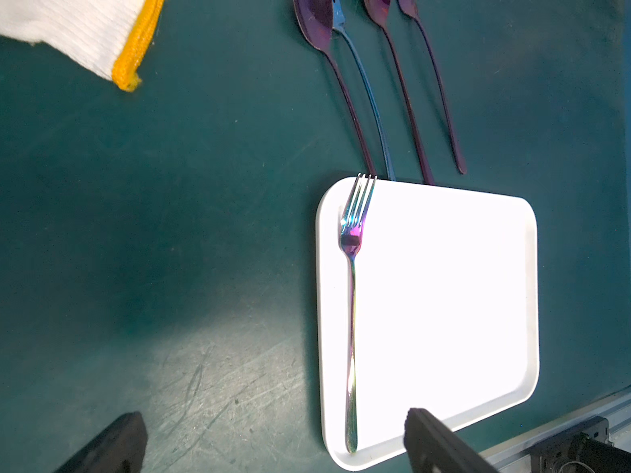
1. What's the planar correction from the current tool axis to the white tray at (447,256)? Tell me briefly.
It's 174 millimeters to the right and 41 millimeters down.
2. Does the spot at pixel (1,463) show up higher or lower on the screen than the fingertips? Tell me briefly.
In the image, the spot at pixel (1,463) appears lower than the fingertips.
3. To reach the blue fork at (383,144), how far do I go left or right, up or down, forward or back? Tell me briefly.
94 millimeters to the right, 59 millimeters up and 190 millimeters forward.
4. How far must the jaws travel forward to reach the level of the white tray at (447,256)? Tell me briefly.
Approx. 181 millimeters.
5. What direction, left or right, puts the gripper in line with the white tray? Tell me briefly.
Right, no doubt.
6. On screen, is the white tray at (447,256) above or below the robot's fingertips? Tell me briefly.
In the camera image, the white tray at (447,256) is above the robot's fingertips.
